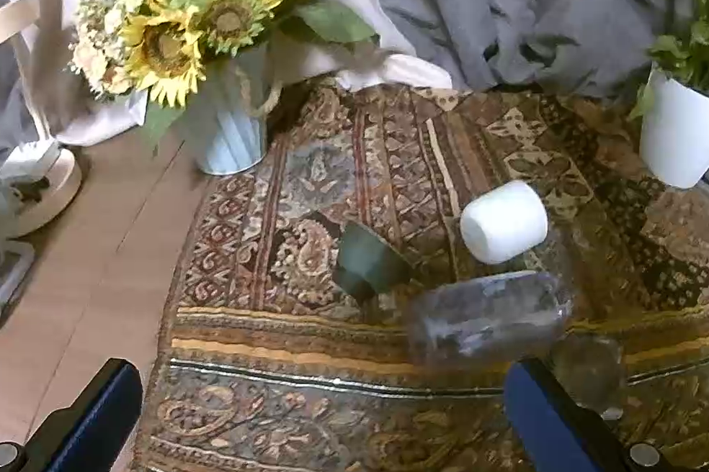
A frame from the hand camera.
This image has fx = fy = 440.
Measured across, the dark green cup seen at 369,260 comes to 6.1 cm.
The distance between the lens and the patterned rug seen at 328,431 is 30.8 cm.
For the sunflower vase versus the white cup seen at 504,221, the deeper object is the sunflower vase.
